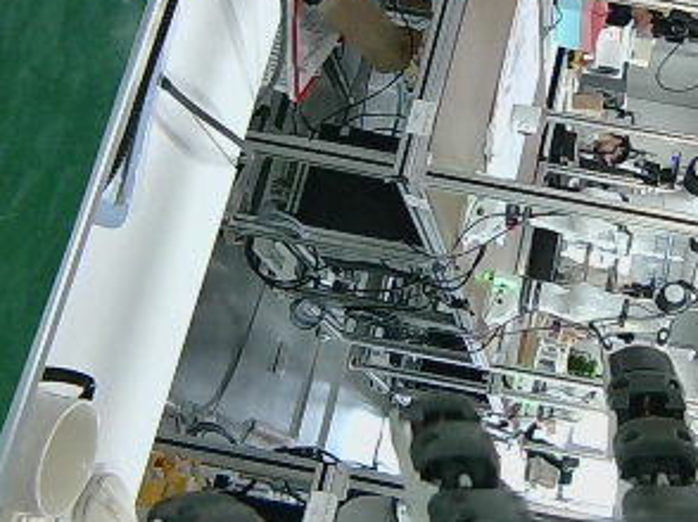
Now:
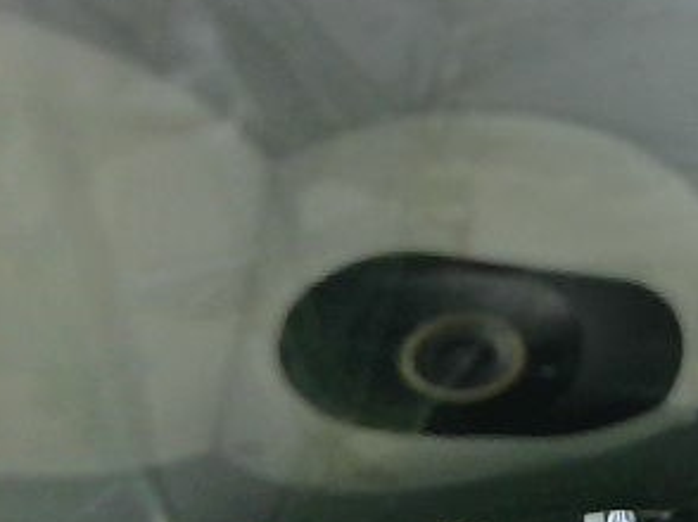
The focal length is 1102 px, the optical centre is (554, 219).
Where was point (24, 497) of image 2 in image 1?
out of view
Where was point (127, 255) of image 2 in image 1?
out of view
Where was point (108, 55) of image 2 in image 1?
out of view
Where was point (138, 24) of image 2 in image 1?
out of view
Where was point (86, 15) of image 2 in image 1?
out of view
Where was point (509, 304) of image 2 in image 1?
out of view
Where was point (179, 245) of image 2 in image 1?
out of view
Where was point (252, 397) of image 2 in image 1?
out of view
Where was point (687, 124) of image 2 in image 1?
out of view
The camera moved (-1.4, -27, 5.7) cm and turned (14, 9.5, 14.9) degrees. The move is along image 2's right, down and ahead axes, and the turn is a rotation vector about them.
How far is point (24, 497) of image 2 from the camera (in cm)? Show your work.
In image 1: out of view, so can't triangulate
Depth by eye ≈ 12.5 cm
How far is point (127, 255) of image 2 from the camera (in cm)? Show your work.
In image 1: out of view, so can't triangulate
Depth by eye ≈ 10.8 cm
